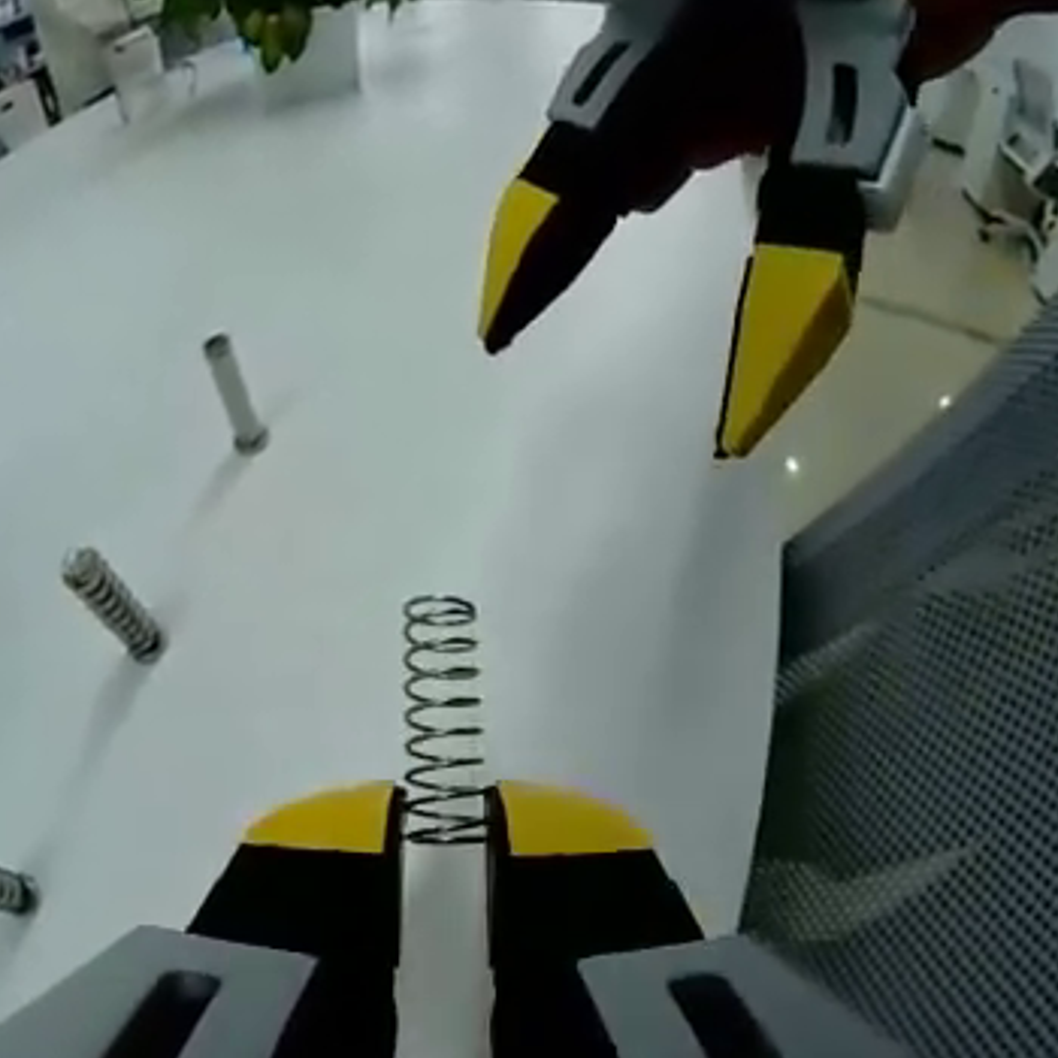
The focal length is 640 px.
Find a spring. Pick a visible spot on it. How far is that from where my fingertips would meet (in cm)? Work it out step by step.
Where the fingertips would meet: at (473, 793), depth ≈ 11.6 cm
Spring: at (442, 714), depth ≈ 20.2 cm
Ahead = object depth - fingertip depth = 20.2 - 11.6 = 8.6 cm
Right of the fingertips ≈ -0.8 cm
Down from the fingertips ≈ 1.4 cm
Total distance = sqrt(ahead^2 + right^2 + down^2) = sqrt(8.6^2 + (-0.8)^2 + 1.4^2) = 8.7 cm
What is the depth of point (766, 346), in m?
0.12
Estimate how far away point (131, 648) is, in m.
0.21
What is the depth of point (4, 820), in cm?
17.2
